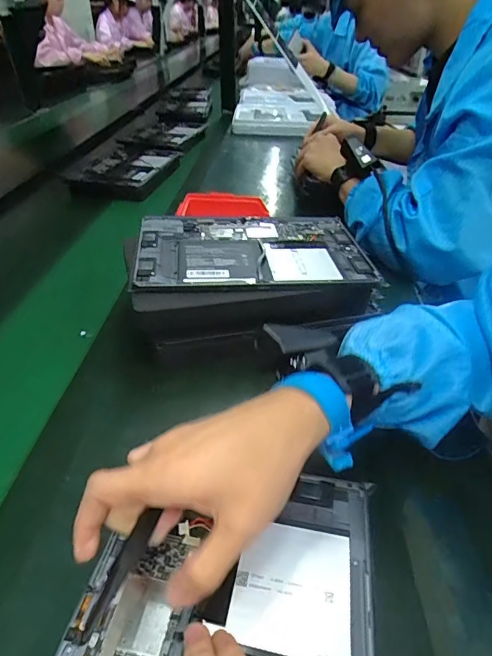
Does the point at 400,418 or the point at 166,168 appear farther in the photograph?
the point at 166,168

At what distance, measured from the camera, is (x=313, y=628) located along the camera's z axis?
24.6 centimetres

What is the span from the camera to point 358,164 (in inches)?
28.02

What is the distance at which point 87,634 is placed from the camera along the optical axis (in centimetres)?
23.9

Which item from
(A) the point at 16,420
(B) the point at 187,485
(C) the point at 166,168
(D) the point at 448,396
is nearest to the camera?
(B) the point at 187,485

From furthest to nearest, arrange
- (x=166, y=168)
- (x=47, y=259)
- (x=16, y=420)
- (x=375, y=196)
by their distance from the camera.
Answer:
(x=166, y=168) → (x=47, y=259) → (x=375, y=196) → (x=16, y=420)

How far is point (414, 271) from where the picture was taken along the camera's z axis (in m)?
0.61

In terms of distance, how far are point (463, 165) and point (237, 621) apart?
0.58 m

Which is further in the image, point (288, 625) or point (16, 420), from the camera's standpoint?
point (16, 420)

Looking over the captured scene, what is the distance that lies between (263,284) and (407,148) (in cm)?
87.9

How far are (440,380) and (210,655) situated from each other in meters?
0.22

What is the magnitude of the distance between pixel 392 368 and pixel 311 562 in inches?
5.44

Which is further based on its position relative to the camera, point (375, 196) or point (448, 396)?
point (375, 196)

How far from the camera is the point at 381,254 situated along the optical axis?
2.079 feet

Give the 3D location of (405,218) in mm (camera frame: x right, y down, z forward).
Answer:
(215, -147, 590)

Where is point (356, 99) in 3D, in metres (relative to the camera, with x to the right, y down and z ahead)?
(0.587, -1.217, 2.322)

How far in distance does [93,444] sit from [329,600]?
0.22 m

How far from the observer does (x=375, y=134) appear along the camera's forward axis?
100.7cm

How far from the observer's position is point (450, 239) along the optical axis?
0.58 meters

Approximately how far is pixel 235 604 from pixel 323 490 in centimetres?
9.9

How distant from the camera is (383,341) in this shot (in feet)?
1.03

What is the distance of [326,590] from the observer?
0.26m

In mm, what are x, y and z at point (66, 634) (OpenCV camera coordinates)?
(-97, 166, 236)
